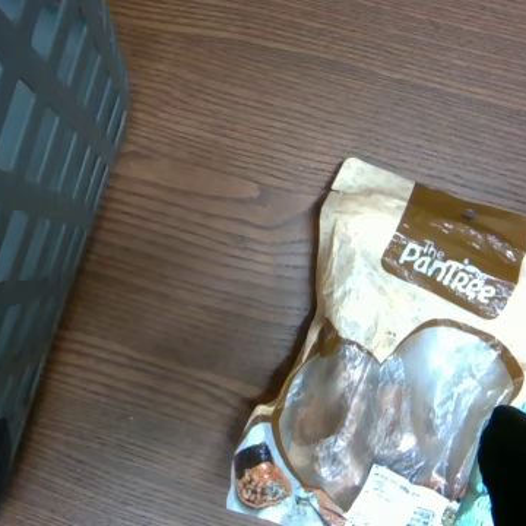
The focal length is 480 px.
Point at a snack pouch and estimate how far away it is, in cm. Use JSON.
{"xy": [462, 287], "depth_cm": 25.9}
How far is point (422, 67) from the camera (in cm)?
30.0
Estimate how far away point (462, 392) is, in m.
0.260
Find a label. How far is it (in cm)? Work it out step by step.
Pixel: (458, 246)
Edges: (401, 220), (518, 273)
Size in pixels = √((518 - 401)² + (273 - 220)²) = 128 px
Real size ≈ 6.9 cm
Distance = focal length · real size / size in pixels = 480 · 6.9 / 128 = 25.9 cm
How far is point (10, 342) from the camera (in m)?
0.218
